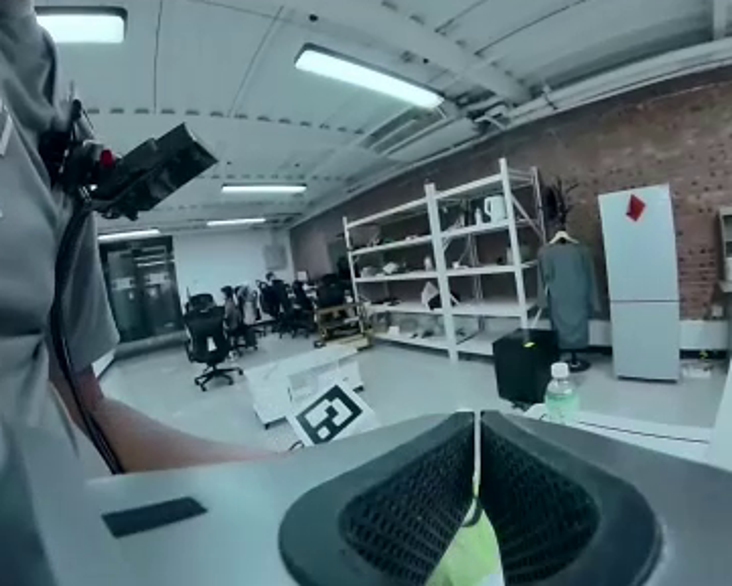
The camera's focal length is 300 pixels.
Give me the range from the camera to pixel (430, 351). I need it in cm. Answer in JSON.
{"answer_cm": 398.3}

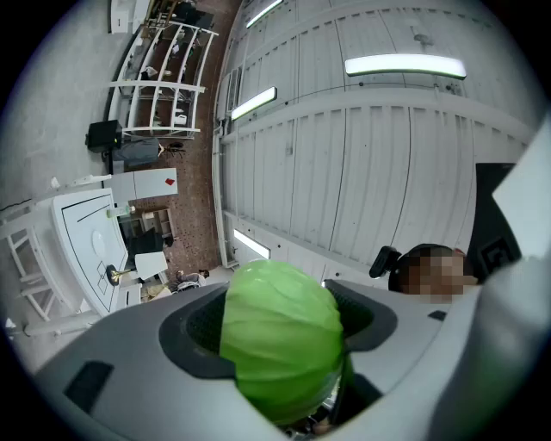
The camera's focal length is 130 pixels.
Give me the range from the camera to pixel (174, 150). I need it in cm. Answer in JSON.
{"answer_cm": 214.3}

